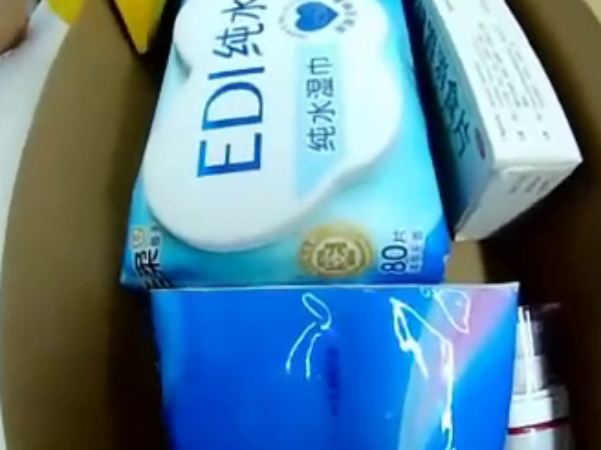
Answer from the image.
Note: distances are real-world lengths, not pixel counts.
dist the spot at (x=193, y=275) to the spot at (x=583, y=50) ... 13 cm.
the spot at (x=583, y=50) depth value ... 8 cm.
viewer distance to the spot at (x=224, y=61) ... 11 cm.
